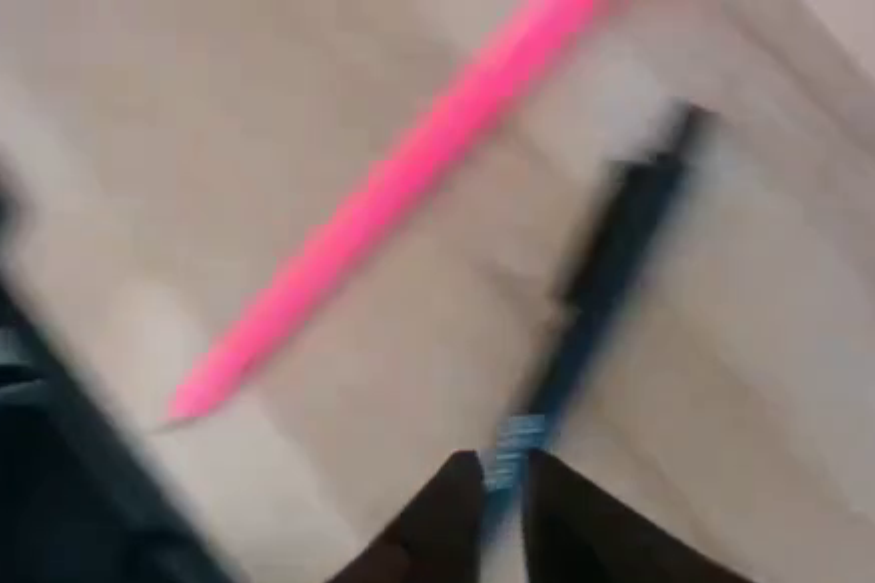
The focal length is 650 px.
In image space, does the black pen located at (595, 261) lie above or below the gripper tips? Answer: The black pen located at (595, 261) appears above the gripper tips in the image.
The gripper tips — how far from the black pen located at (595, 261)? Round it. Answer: The fingertips are 4 cm from the black pen located at (595, 261).
